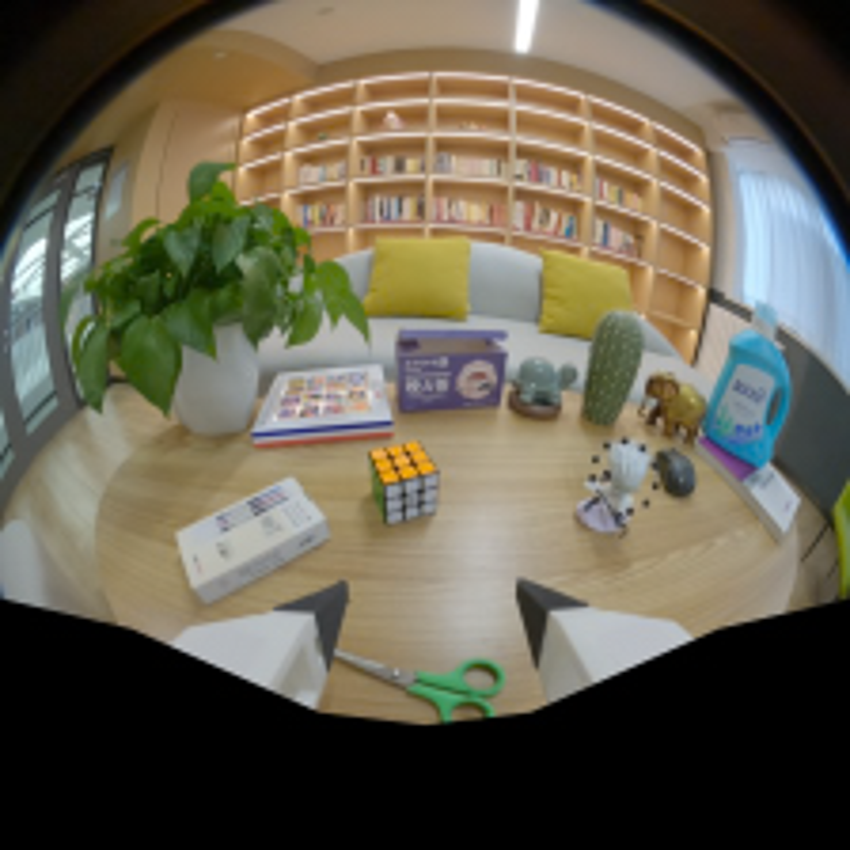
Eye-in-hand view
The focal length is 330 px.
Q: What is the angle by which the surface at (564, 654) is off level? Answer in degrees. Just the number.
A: 89
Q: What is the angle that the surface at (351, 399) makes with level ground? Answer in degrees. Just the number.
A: 2
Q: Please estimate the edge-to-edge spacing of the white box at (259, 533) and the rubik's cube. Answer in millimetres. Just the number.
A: 49
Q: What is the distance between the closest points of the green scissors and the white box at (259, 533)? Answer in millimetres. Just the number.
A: 96
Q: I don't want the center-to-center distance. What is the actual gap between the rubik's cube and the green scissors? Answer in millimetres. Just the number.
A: 135
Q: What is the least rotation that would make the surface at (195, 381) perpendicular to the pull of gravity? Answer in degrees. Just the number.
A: 79
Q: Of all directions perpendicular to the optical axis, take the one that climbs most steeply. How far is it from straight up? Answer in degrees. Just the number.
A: 32
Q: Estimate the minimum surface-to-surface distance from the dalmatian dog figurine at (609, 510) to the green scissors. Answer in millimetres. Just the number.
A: 182
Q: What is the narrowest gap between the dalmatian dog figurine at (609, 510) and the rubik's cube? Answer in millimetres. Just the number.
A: 145
